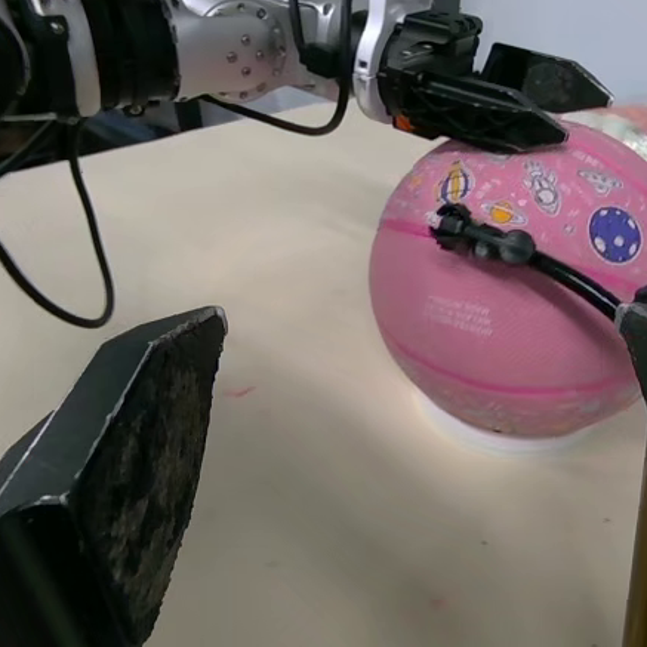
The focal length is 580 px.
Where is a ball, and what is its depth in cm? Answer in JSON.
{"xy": [502, 347], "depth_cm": 26.6}
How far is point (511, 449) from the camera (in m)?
0.330
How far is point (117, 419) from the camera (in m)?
0.063
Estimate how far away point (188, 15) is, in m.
0.292
